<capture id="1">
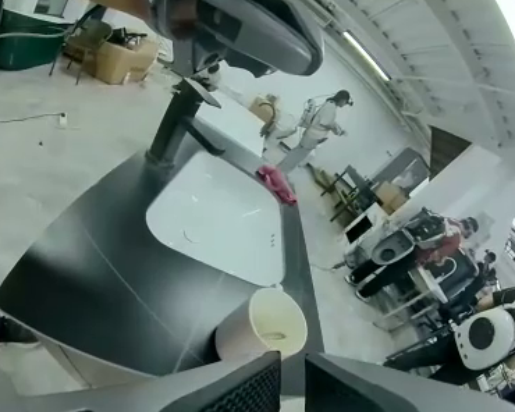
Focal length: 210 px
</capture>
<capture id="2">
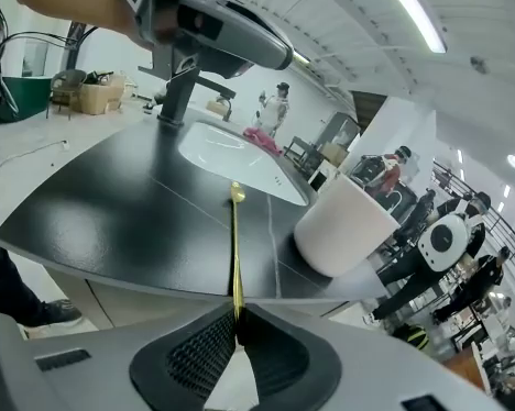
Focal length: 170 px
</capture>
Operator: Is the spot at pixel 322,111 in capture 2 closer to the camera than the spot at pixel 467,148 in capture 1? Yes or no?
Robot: No
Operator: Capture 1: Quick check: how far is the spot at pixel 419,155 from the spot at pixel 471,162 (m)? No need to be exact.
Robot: 1.1 meters
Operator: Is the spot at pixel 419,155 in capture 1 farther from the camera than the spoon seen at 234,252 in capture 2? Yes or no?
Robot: Yes
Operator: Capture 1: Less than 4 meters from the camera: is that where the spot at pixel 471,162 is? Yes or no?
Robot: Yes
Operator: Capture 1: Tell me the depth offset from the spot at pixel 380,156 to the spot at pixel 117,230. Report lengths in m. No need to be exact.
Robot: -3.9 meters
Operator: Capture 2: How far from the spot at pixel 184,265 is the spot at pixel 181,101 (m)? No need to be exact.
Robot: 0.4 meters
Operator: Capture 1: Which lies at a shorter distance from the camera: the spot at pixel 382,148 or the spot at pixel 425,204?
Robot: The spot at pixel 425,204
